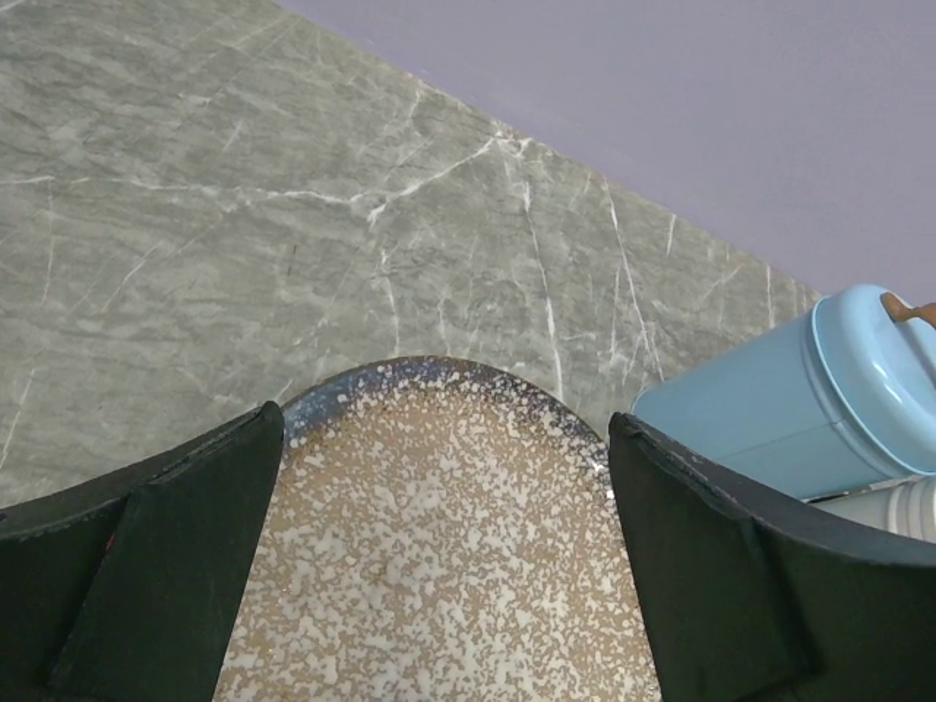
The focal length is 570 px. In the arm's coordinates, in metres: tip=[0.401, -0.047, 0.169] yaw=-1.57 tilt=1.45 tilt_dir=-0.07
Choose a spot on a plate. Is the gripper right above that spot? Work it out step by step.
Plate: at (440, 587)
Spot straight below the gripper: (291, 537)
Offset right in the picture ≈ 0.077 m
Offset up in the picture ≈ -0.013 m
Picture right, in the arm's axes = (cos(yaw), sin(yaw)) = (cos(-1.57), sin(-1.57)) = (0.001, -1.000)
Picture up, in the arm's axes = (-sin(yaw), cos(yaw)) = (1.000, 0.001)
Move = offset right · picture right + offset up · picture up = 0.077 · (0.001, -1.000) + (-0.013) · (1.000, 0.001) = (-0.013, -0.077) m
Target = tip + move = (0.401, -0.047) + (-0.013, -0.077) = (0.388, -0.124) m
Length of the move = √((-0.013)² + (-0.077)²) = 0.078 m
Lined up (within 0.02 m)? 0.078 ≥ 0.02, so no
